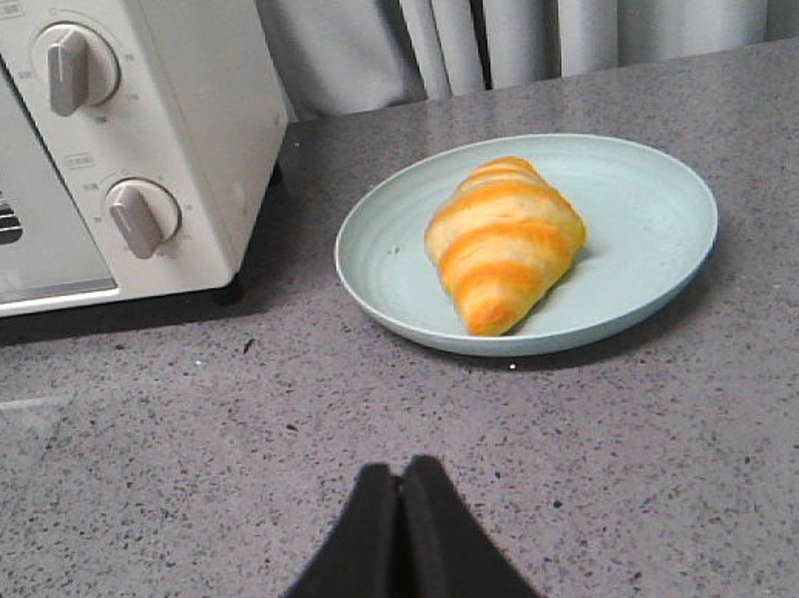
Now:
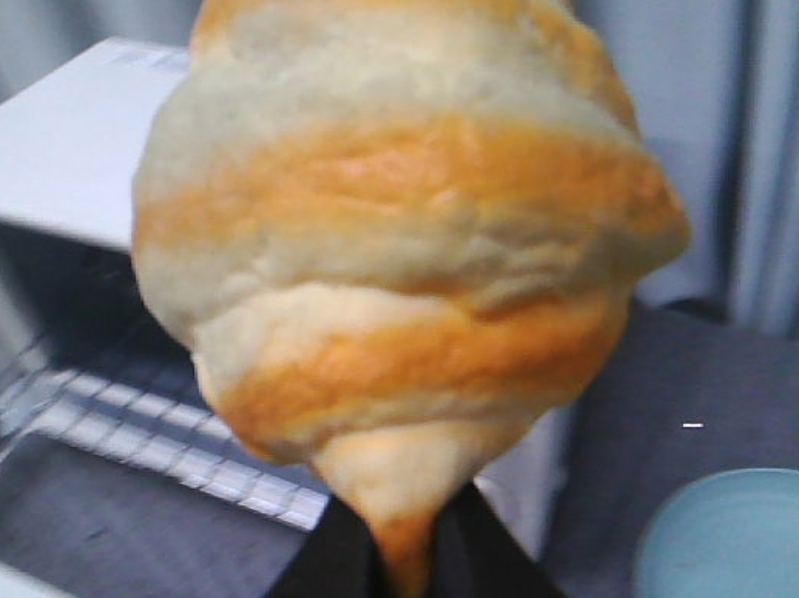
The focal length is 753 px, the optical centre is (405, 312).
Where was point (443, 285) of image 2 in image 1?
out of view
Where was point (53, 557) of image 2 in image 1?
out of view
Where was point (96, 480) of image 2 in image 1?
out of view
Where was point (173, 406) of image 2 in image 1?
out of view
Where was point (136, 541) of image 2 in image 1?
out of view
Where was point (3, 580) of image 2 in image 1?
out of view
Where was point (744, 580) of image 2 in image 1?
hidden
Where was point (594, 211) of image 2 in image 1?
out of view
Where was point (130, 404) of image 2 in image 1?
out of view
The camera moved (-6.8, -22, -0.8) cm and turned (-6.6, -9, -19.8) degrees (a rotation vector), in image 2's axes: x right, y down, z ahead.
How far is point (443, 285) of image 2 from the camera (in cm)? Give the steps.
Same point in image 1: out of view, so can't triangulate
Estimated depth: about 9.2 cm
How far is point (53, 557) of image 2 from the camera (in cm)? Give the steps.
Same point in image 1: out of view, so can't triangulate
Estimated depth: about 45.1 cm
